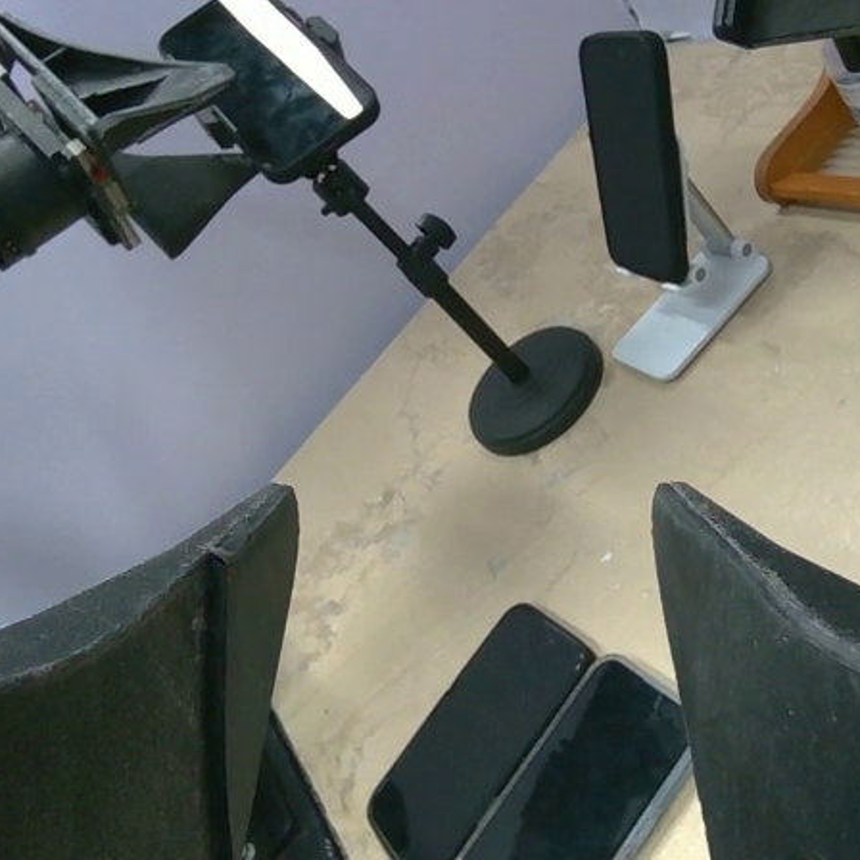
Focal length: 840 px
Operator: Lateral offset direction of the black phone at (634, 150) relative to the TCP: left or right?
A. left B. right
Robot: B. right
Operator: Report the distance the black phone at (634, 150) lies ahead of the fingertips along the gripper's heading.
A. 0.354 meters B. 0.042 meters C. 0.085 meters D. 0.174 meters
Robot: A. 0.354 meters
